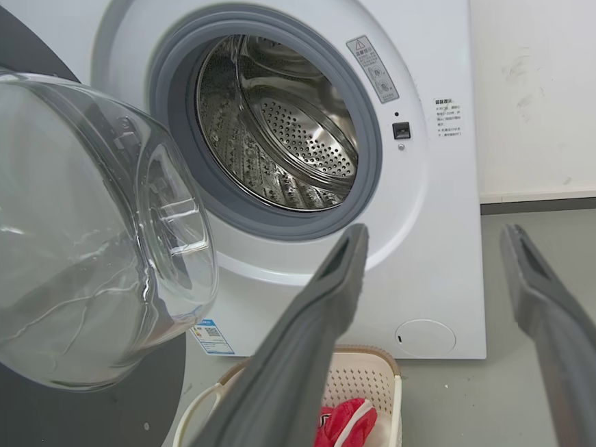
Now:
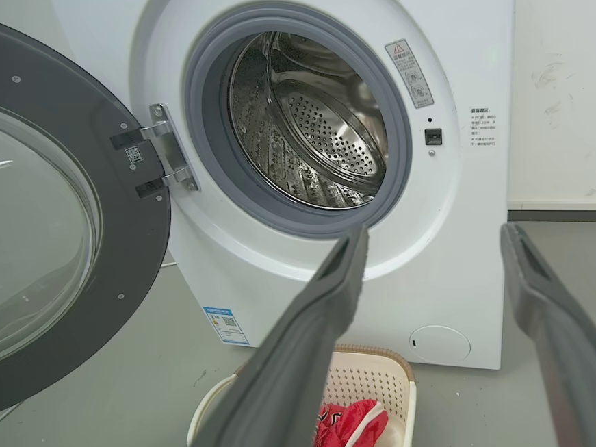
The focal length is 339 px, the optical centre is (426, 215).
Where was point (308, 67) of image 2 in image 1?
[278, 72]
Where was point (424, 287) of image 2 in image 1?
[405, 282]
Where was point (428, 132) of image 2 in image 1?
[395, 126]
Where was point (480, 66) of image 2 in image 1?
[440, 58]
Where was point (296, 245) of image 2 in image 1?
[274, 249]
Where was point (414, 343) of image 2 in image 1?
[399, 339]
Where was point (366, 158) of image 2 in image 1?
[343, 160]
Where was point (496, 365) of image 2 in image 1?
[482, 354]
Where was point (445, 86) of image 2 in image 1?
[408, 79]
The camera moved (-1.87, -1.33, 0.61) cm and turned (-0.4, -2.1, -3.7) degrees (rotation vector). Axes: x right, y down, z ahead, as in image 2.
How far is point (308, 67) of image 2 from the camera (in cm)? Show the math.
Match in image 1: (278, 72)
Lens distortion: small
Corrected for the turn = (278, 72) rotated by (0.4, 2.1, 3.7) degrees = (302, 63)
Parallax in x = 302 - 308 = -6 px, too small to triangulate
Depth ~ 79.9 cm
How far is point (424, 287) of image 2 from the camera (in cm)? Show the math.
Match in image 1: (405, 282)
Lens distortion: small
Corrected for the turn = (405, 282) rotated by (0.4, 2.1, 3.7) degrees = (413, 278)
Parallax in x = 413 - 424 = -11 px
Pixels from centre = 413 - 426 = -13 px
Depth = (focal length * move right - pixels from centre * move ahead) / parallax = (339 * (-1.87) - (-13) * 0.61) / (-11) = (-633.93 - (-7.93)) / (-11) = -626 / (-11) = 56.9 cm
